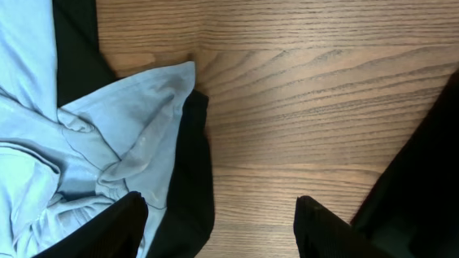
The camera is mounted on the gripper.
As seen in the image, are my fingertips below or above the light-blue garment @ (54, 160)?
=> below
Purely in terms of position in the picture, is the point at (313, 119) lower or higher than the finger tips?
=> higher
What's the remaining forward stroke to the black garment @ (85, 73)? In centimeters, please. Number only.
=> 18.6
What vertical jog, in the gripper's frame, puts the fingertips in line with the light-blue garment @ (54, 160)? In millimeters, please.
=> down: 102
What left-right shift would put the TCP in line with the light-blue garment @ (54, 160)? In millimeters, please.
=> left: 182
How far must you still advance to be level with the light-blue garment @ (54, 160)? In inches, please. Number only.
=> 6.4
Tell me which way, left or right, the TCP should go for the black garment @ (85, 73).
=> left
